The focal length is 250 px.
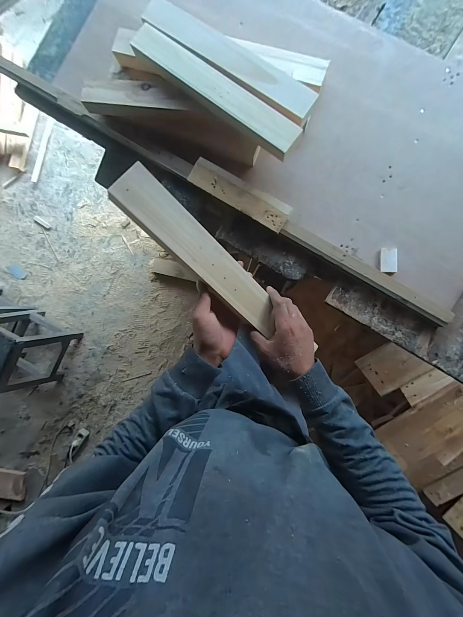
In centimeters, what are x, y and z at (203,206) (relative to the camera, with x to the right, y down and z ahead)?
(-7.4, -26.6, 64.1)

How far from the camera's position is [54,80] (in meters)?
0.680

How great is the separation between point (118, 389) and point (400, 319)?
5.119 feet

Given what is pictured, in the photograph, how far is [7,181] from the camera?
1.656 meters

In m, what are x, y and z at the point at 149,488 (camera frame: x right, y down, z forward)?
(-0.072, 0.160, 0.217)

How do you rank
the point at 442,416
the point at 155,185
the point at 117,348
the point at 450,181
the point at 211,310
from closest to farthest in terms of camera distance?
the point at 155,185, the point at 211,310, the point at 450,181, the point at 442,416, the point at 117,348

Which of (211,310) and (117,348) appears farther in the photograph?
(117,348)

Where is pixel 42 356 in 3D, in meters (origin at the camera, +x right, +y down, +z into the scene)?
(-1.191, 0.299, 1.544)

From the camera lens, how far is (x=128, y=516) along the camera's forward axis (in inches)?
7.57

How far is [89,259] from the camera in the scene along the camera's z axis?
1.596m

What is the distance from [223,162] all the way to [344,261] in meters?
0.383

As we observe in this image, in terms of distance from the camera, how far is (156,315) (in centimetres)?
152.5

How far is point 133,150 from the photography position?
628 millimetres

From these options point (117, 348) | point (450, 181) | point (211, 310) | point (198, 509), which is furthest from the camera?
point (117, 348)

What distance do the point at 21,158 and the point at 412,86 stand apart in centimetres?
217.0

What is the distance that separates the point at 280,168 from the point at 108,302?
1349mm

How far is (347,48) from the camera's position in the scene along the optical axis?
0.614 m

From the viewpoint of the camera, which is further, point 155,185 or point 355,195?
point 355,195

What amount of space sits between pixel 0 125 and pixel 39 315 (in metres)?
1.256

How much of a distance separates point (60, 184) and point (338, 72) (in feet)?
5.726

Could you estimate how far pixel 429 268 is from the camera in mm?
562

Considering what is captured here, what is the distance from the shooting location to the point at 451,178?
0.565 metres
